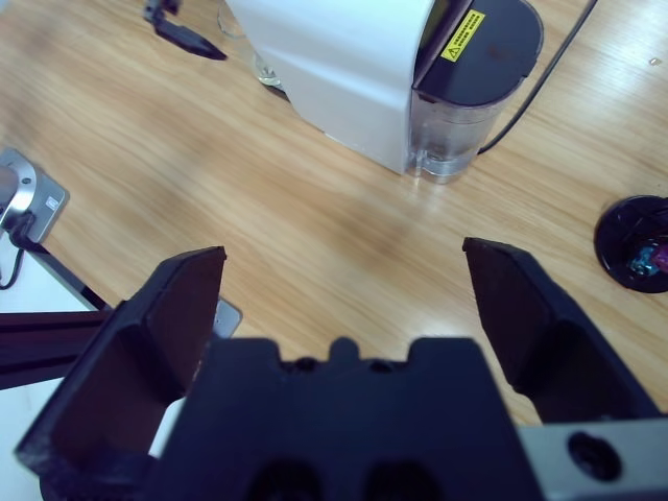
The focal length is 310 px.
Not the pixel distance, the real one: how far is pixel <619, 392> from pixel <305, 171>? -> Around 41.5 centimeters.
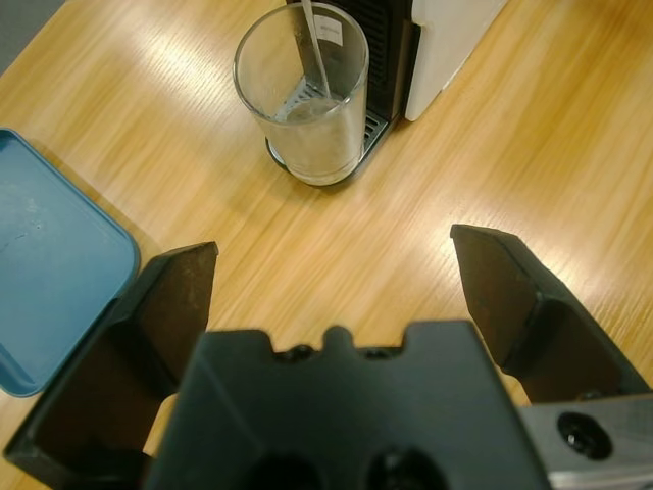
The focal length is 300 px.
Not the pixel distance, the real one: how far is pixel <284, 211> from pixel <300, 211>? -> Around 1.4 centimeters.
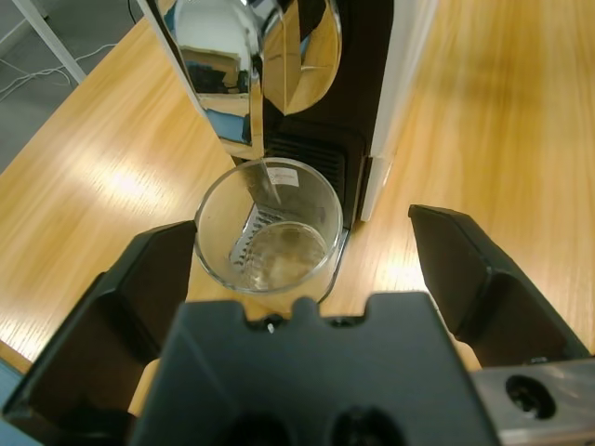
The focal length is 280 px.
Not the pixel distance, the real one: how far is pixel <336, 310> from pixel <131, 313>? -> Around 16.2 centimeters.
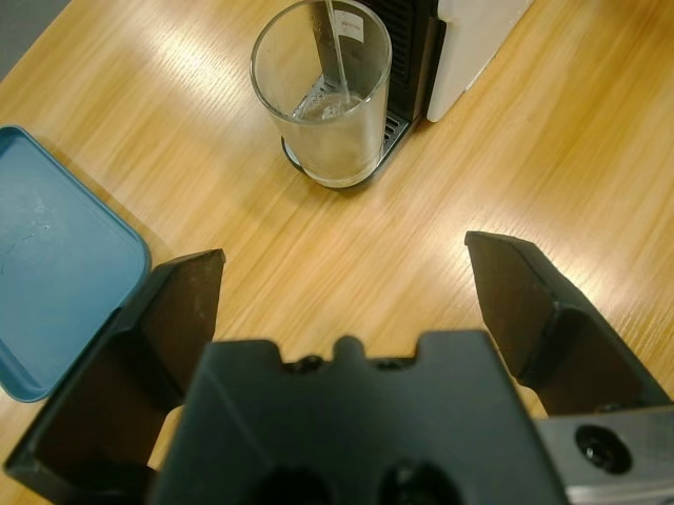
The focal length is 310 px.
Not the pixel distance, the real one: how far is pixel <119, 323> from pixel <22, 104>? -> Around 41.3 centimeters.
